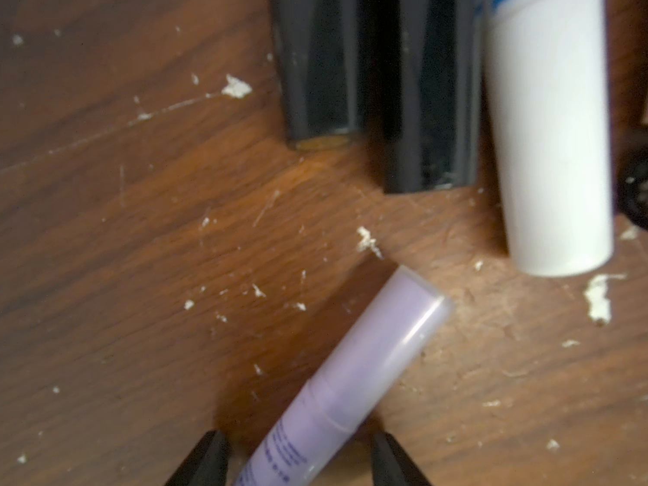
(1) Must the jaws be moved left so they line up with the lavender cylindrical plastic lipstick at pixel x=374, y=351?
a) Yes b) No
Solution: b
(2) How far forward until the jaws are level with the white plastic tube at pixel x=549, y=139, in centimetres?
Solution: 0.6 cm
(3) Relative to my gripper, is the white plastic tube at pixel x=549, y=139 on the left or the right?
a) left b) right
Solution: b
